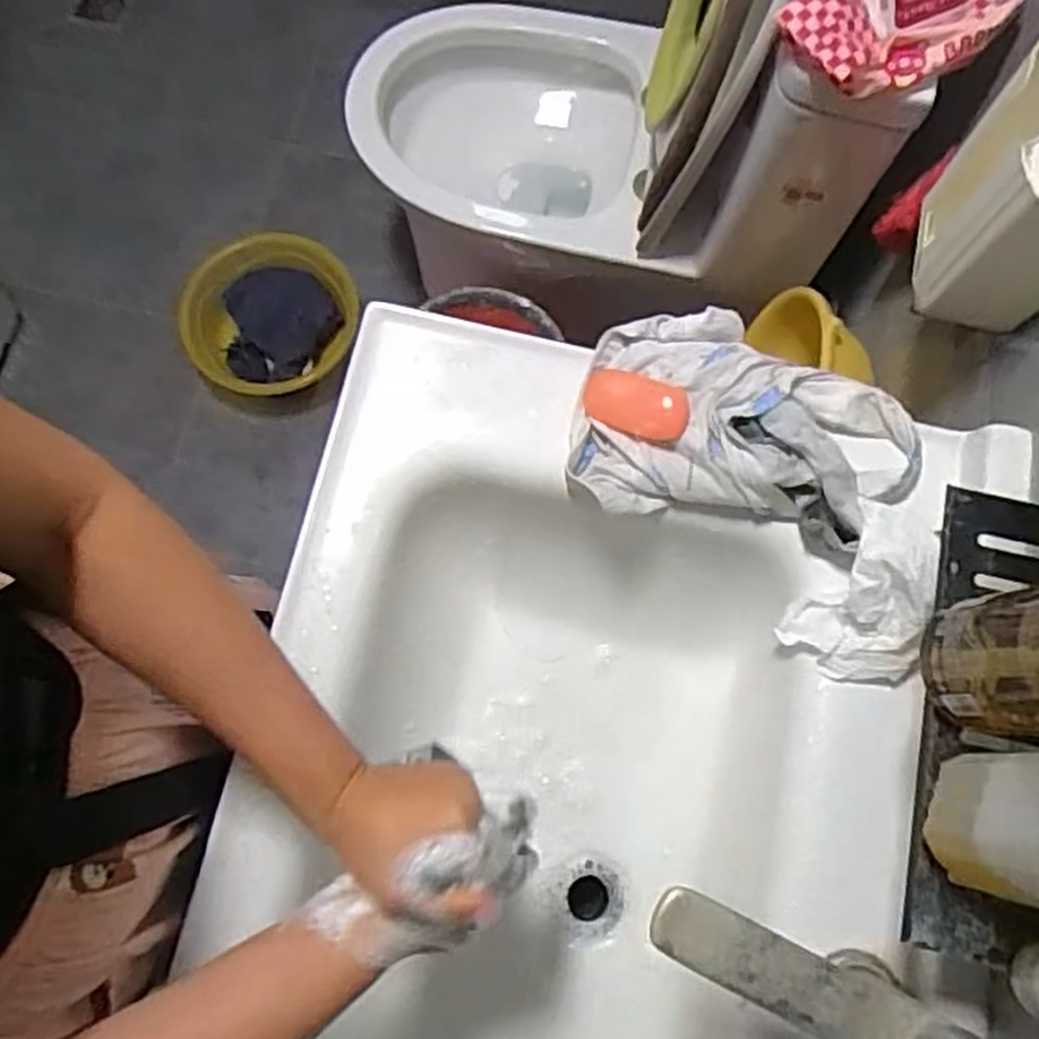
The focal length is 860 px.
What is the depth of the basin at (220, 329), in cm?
146.2
